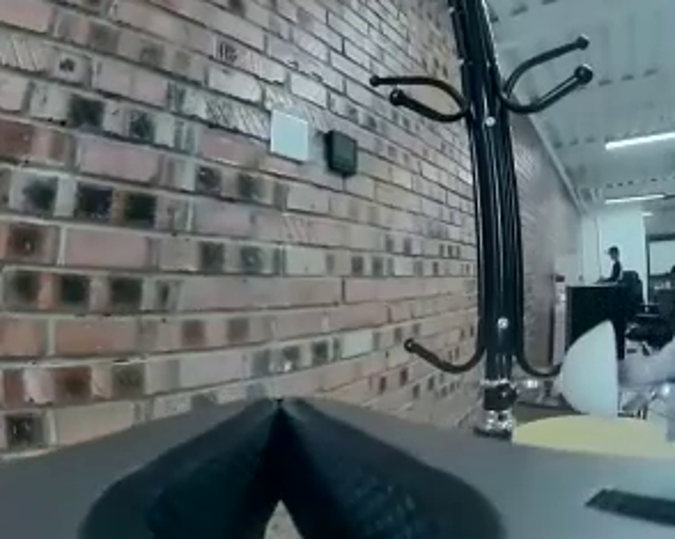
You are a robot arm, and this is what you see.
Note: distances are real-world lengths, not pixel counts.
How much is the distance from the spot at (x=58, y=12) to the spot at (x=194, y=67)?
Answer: 23.1 centimetres.
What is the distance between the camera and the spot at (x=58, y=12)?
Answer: 30.9 centimetres.
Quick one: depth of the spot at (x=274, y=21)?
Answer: 61.6 centimetres.
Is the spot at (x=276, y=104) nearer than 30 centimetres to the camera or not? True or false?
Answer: False.
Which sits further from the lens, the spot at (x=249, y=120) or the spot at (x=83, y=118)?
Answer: The spot at (x=249, y=120).
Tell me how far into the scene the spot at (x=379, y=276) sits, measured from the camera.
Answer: 89.5 centimetres.
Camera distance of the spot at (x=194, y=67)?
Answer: 48.4 centimetres.
